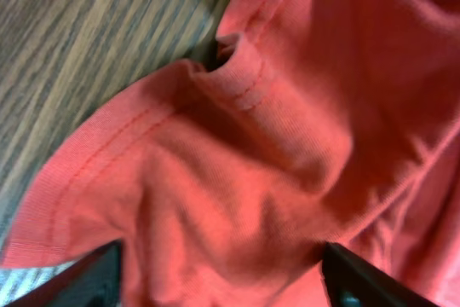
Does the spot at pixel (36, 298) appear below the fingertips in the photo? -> Yes
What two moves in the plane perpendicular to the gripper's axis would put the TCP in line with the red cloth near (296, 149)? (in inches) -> Right by 0.9 in; up by 1.3 in
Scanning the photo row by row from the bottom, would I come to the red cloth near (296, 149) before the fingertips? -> No
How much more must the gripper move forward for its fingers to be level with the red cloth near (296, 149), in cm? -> Around 1.4 cm
